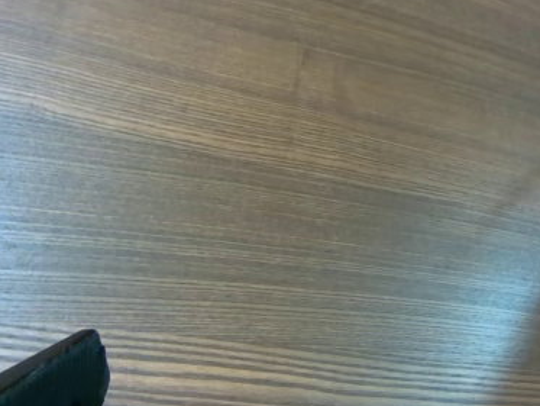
How far does the camera sit from the point at x=293, y=22 in m?
0.363 metres
distance from camera to the point at x=178, y=264 in m?
0.303 metres
How far does the camera sit from the point at x=290, y=237 in m?
0.323 metres
